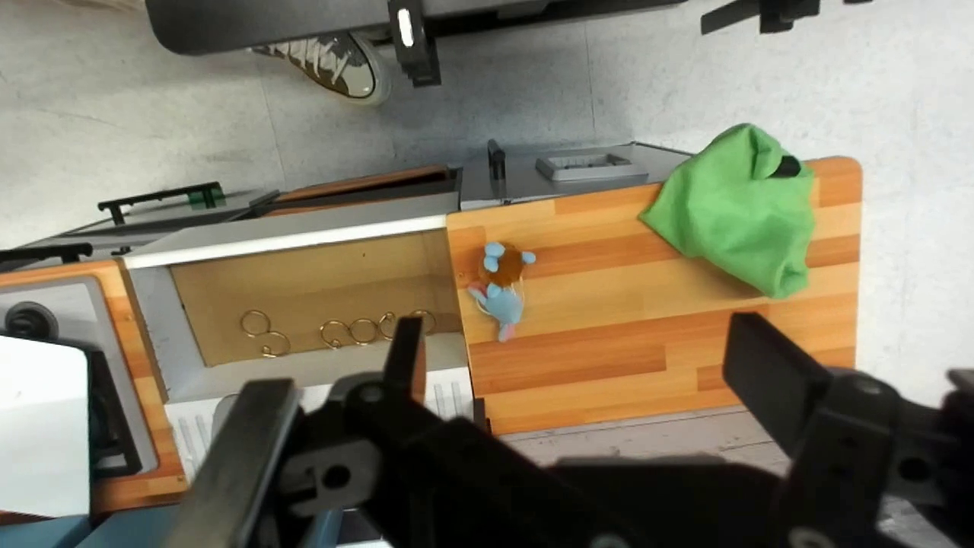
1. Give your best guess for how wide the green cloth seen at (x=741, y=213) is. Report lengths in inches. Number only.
5.3
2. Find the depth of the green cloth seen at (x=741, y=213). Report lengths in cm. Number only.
48.8
